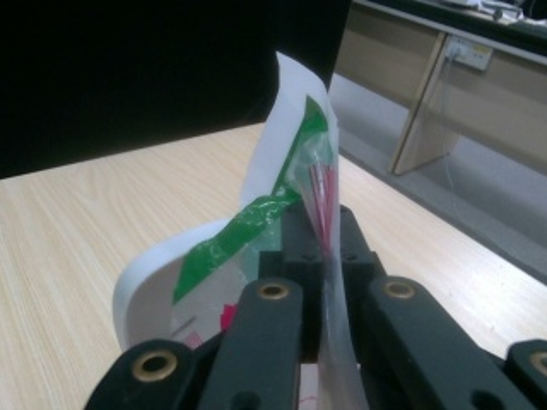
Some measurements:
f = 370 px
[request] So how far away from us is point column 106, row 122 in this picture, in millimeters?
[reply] 824
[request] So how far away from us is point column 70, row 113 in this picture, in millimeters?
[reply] 762
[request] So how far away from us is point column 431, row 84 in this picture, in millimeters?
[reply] 1615
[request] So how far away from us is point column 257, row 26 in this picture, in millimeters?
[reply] 985
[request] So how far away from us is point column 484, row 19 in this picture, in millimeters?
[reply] 1343
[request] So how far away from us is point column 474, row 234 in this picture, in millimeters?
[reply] 1657
